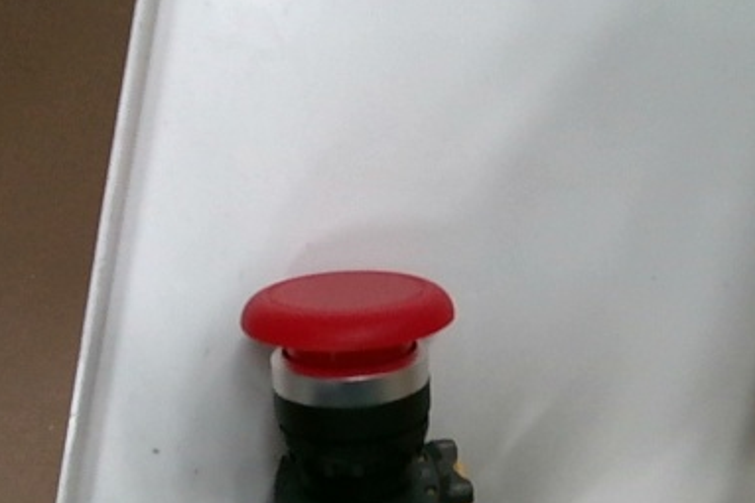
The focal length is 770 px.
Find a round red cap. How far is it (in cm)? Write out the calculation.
Pixel: (355, 314)
Endpoints: (241, 318), (452, 318)
Size in the image = 452 - 241 = 211 px
Real size: about 3.9 cm
Depth = focal length * real size / size in the image = 770 * 3.9 / 211 = 14.2 cm
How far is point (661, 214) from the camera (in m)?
0.165
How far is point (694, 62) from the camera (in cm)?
15.9
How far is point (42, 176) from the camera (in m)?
0.293
